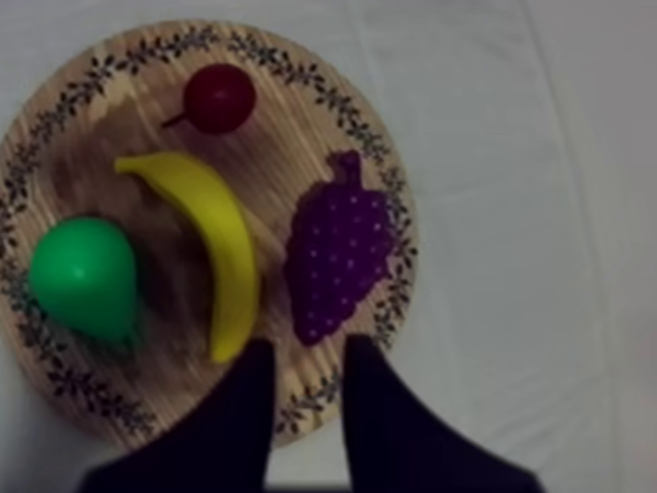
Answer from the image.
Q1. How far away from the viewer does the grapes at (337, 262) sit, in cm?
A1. The grapes at (337, 262) lies at roughly 35.2 cm from the camera.

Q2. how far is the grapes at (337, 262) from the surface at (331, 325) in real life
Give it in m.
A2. distance from the surface at (331, 325) to the grapes at (337, 262) is roughly 0.044 m

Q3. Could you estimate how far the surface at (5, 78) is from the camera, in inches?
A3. The depth of the surface at (5, 78) is 12.5 in.

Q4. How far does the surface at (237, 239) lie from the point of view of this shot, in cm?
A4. The surface at (237, 239) has a depth from the camera of 33.9 cm.

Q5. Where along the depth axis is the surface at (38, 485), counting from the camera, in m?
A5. In camera coordinates, the surface at (38, 485) has a depth of 0.309 m.

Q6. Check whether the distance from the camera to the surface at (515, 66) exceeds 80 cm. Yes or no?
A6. No.

